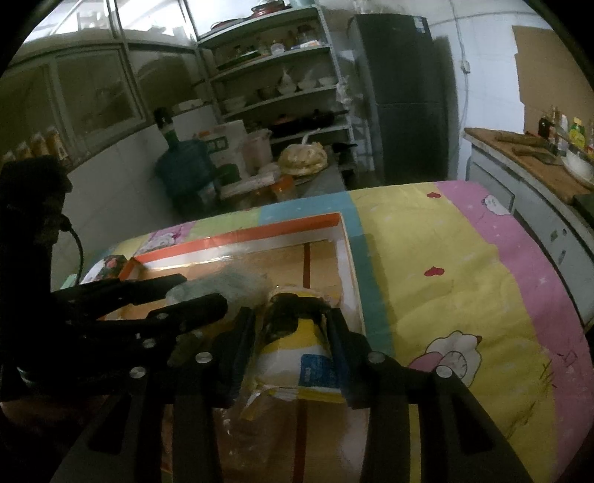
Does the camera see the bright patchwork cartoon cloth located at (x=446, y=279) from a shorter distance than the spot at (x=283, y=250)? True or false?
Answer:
true
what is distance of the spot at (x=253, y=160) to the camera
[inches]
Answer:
50.2 inches
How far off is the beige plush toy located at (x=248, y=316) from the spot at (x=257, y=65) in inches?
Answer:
can't see any beige plush toy
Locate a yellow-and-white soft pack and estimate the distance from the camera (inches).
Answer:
(x=293, y=346), 3.9 inches
